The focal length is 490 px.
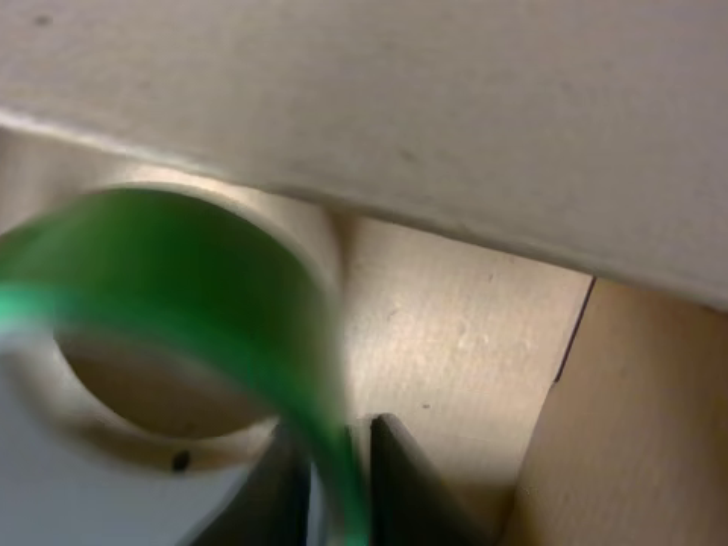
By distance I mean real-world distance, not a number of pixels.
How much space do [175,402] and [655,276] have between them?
13.5 centimetres

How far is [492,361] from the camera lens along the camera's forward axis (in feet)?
0.549

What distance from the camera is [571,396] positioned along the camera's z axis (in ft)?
0.537

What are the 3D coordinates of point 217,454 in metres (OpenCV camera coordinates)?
(-0.046, 0.057, 0.152)

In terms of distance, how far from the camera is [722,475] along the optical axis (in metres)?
0.113

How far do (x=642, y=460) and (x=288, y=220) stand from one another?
0.116m

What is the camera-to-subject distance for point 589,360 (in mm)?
159

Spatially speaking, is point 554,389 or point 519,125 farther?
point 554,389

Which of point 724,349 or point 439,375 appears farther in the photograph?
point 439,375

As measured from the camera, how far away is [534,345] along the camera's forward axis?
6.64 inches

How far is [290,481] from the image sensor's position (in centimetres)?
6.8

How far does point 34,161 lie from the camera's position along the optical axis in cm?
12.6

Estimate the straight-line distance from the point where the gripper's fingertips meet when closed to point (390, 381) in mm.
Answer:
69

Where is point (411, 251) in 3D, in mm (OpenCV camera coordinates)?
(15, -7, 154)

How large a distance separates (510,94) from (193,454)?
0.453ft

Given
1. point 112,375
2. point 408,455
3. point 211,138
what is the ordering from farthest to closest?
point 112,375 → point 408,455 → point 211,138

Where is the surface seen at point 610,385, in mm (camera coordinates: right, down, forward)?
(73, 34, 149)

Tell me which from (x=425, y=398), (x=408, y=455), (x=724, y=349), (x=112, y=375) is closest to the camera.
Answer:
(x=408, y=455)

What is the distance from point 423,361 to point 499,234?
0.369 ft

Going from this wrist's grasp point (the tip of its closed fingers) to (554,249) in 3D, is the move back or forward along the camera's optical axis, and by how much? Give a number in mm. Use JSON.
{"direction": "back", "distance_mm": 37}

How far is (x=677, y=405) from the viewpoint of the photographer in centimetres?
12.7

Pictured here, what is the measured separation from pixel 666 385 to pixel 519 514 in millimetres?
75

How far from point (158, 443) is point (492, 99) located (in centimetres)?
13.9

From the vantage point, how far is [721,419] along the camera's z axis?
0.380 feet

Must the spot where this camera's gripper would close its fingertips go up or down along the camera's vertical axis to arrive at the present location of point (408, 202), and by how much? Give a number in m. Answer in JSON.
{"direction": "up", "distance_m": 0.042}

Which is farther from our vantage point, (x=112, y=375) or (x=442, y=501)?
(x=112, y=375)

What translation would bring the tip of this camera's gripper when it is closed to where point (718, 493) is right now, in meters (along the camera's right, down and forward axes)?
(0.083, 0.015, 0.018)
